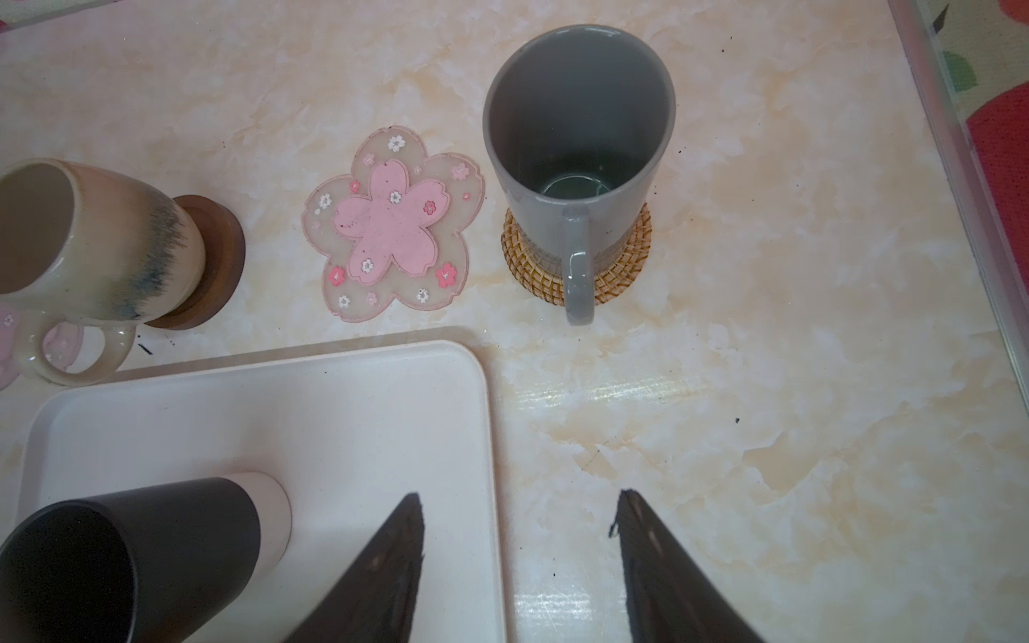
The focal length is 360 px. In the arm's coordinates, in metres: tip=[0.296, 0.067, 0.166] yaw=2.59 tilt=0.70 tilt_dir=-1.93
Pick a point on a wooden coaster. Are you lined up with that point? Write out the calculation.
Wooden coaster: pixel (221, 261)
Spot straight below the gripper: (551, 440)
Error right in the image ≈ -0.268 m
Error up in the image ≈ 0.128 m
Image right, in the arm's axes = (cos(yaw), sin(yaw)) = (cos(2.59), sin(2.59)) = (-0.852, 0.524)
Image up, in the arm's axes = (-sin(yaw), cos(yaw)) = (-0.524, -0.852)
Move = error right · image right + error up · image up = -0.268 · (-0.852, 0.524) + 0.128 · (-0.524, -0.852) = (0.161, -0.249) m
Goal = tip + move = (0.296, 0.067) + (0.161, -0.249) = (0.457, -0.182) m
Distance to move = √(0.161² + (-0.249)²) = 0.297 m
Lined up (within 0.02 m)? 0.297 ≥ 0.02, so no
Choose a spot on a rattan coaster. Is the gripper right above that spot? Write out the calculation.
Rattan coaster: pixel (628, 261)
Spot straight below the gripper: (551, 440)
Error right in the image ≈ 0.056 m
Error up in the image ≈ 0.112 m
Image right, in the arm's axes = (cos(yaw), sin(yaw)) = (cos(2.59), sin(2.59)) = (-0.852, 0.524)
Image up, in the arm's axes = (-sin(yaw), cos(yaw)) = (-0.524, -0.852)
Move = error right · image right + error up · image up = 0.056 · (-0.852, 0.524) + 0.112 · (-0.524, -0.852) = (-0.106, -0.066) m
Goal = tip + move = (0.296, 0.067) + (-0.106, -0.066) = (0.190, 0.001) m
Distance to move = √((-0.106)² + (-0.066)²) = 0.125 m
Lined up (within 0.02 m)? 0.125 ≥ 0.02, so no
